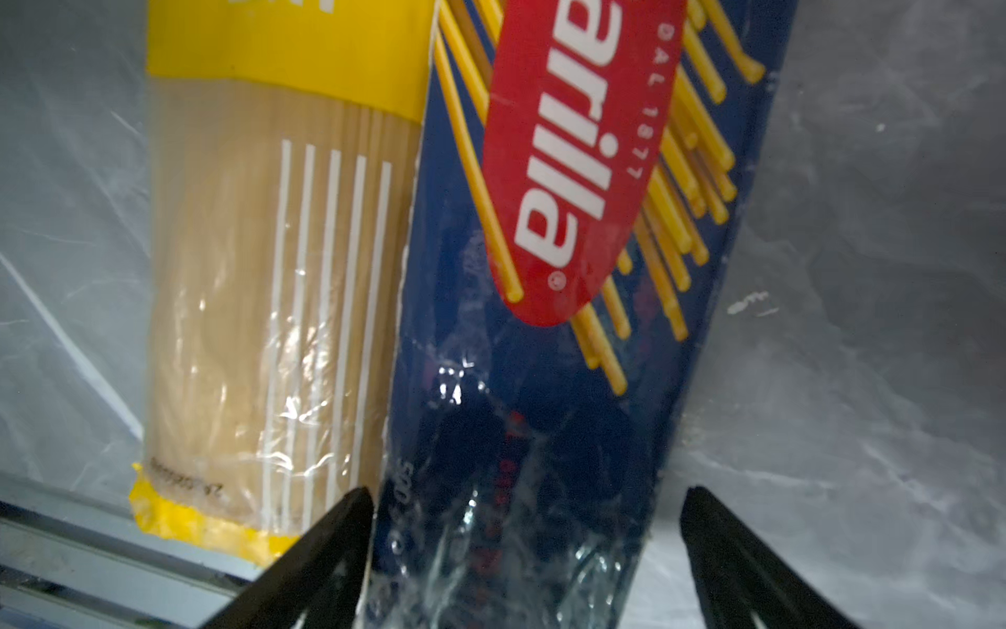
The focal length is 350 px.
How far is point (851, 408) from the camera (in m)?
0.104
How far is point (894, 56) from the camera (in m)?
0.090
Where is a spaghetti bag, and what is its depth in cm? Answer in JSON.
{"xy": [592, 136], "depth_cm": 6.4}
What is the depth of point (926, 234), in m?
0.095
